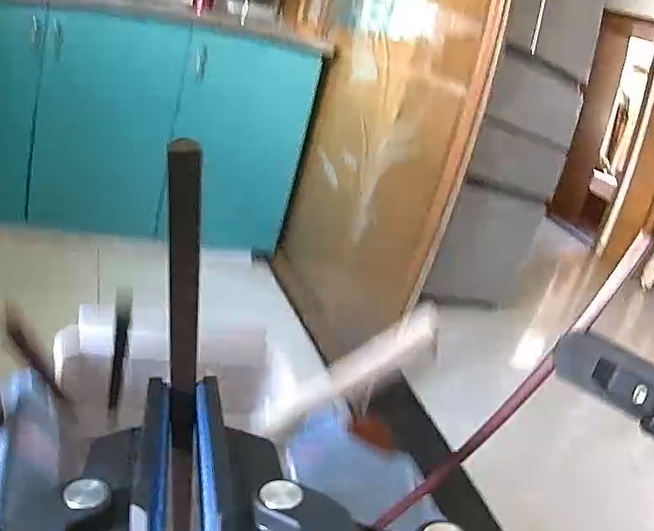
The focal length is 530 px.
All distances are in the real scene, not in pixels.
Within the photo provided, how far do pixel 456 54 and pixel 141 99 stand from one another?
897 mm

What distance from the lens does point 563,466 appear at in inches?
62.33

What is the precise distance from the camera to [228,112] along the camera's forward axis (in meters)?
1.538

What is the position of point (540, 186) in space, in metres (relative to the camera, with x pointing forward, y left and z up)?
(1.983, -0.879, 0.307)

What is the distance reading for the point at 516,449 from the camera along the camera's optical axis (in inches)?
61.42

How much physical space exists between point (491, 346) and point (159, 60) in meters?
1.540

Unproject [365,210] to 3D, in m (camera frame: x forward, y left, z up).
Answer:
(1.374, -0.103, 0.141)

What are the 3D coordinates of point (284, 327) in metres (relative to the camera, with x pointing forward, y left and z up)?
(1.534, 0.123, -0.182)

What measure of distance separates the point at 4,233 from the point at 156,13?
859mm

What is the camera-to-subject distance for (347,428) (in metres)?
0.490

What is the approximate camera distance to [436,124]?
44.50 inches

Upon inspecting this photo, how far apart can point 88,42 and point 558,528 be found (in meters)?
1.961

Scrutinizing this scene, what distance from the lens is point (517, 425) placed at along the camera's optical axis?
1.678m

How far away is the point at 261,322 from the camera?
1.522m

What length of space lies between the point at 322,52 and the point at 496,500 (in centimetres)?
141.9

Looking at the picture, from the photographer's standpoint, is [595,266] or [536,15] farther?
[595,266]

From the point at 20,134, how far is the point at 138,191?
16.22 inches

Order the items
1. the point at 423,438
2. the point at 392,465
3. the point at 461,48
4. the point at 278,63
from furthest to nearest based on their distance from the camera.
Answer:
the point at 278,63, the point at 423,438, the point at 461,48, the point at 392,465

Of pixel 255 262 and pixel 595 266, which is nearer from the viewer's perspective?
pixel 255 262

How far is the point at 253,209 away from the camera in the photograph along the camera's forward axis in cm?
173.0

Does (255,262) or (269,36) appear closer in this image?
(269,36)

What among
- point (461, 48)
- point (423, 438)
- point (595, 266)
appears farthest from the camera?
point (595, 266)

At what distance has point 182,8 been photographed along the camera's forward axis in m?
1.350
